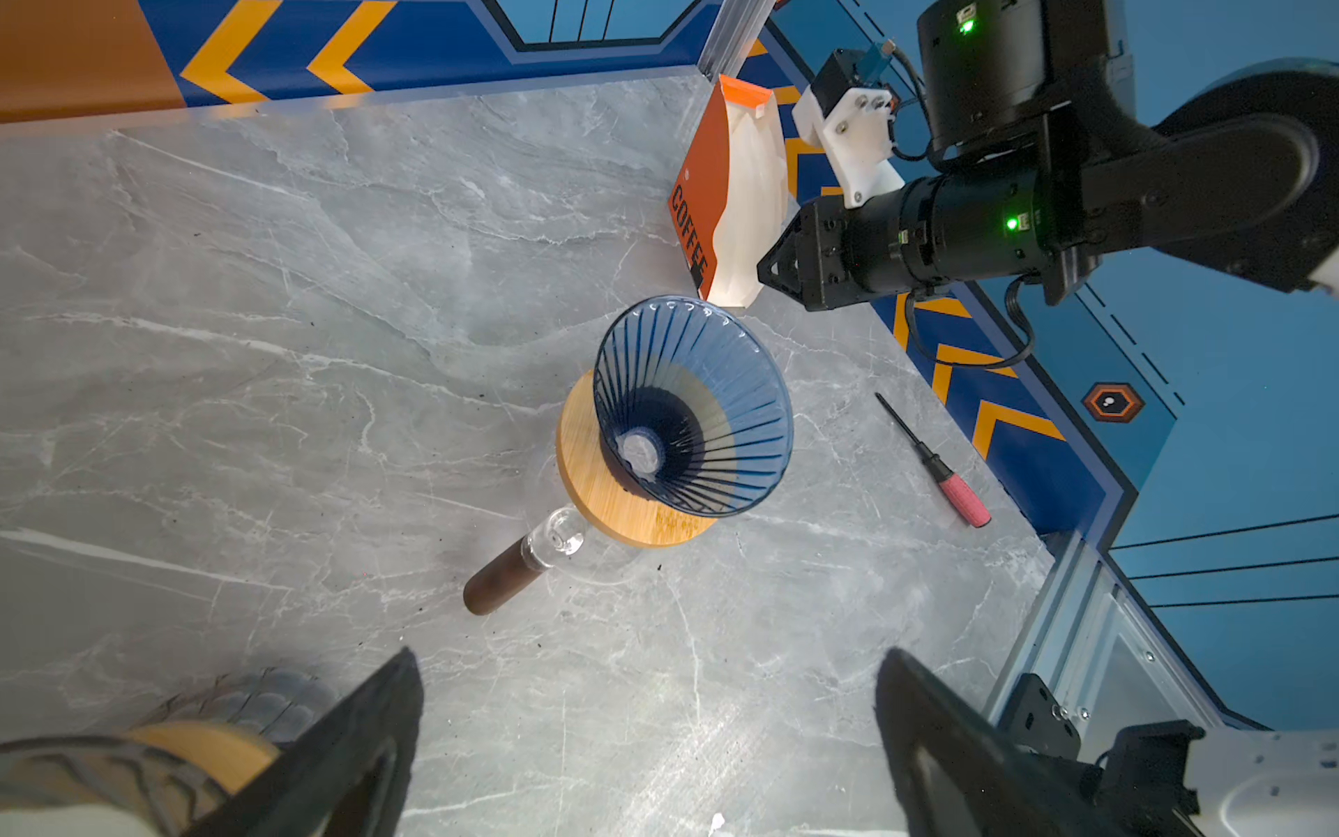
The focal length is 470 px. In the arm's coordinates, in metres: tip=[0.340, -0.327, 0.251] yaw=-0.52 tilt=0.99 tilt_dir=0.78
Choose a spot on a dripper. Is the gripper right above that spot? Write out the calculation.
Dripper: at (696, 405)
Where the gripper would land: (502, 672)
Gap right in the image ≈ 0.067 m
Gap up in the image ≈ 0.117 m
Image right, in the arm's axes = (cos(yaw), sin(yaw)) = (cos(-0.52), sin(-0.52)) = (0.868, -0.497)
Image up, in the arm's axes = (-sin(yaw), cos(yaw)) = (0.497, 0.868)
Move = gap right * image right + gap up * image up = 0.067 * (0.868, -0.497) + 0.117 * (0.497, 0.868) = (0.116, 0.068) m
New position = tip + move = (0.340, -0.327) + (0.116, 0.068) = (0.456, -0.259) m
Distance to move = sqrt(0.116^2 + 0.068^2) = 0.134 m
Lined up (within 0.02 m)? 0.134 >= 0.02, so no
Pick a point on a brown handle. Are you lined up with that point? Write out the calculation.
Brown handle: at (499, 579)
Where the gripper would land: (502, 672)
Gap right in the image ≈ -0.015 m
Gap up in the image ≈ 0.040 m
Image right, in the arm's axes = (cos(yaw), sin(yaw)) = (cos(-0.52), sin(-0.52)) = (0.868, -0.497)
Image up, in the arm's axes = (-sin(yaw), cos(yaw)) = (0.497, 0.868)
Move = gap right * image right + gap up * image up = -0.015 * (0.868, -0.497) + 0.040 * (0.497, 0.868) = (0.007, 0.042) m
New position = tip + move = (0.340, -0.327) + (0.007, 0.042) = (0.347, -0.285) m
Distance to move = sqrt(0.007^2 + 0.042^2) = 0.043 m
Lined up (within 0.02 m)? 0.043 >= 0.02, so no
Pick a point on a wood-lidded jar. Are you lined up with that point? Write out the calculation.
Wood-lidded jar: at (203, 747)
Where the gripper would land: (502, 672)
Gap right in the image ≈ -0.106 m
Gap up in the image ≈ -0.019 m
Image right, in the arm's axes = (cos(yaw), sin(yaw)) = (cos(-0.52), sin(-0.52)) = (0.868, -0.497)
Image up, in the arm's axes = (-sin(yaw), cos(yaw)) = (0.497, 0.868)
Move = gap right * image right + gap up * image up = -0.106 * (0.868, -0.497) + (-0.019) * (0.497, 0.868) = (-0.101, 0.036) m
New position = tip + move = (0.340, -0.327) + (-0.101, 0.036) = (0.239, -0.291) m
Distance to move = sqrt((-0.101)^2 + 0.036^2) = 0.107 m
Lined up (within 0.02 m)? 0.107 >= 0.02, so no
